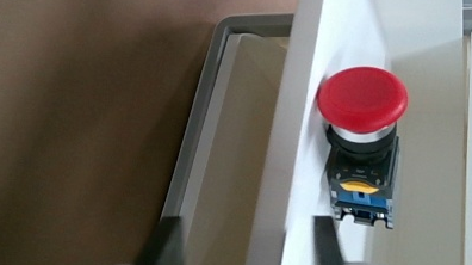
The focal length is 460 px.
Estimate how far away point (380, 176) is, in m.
0.22
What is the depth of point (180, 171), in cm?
35.1
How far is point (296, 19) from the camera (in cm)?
20.3
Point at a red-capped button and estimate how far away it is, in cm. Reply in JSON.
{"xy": [362, 99], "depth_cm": 20.1}
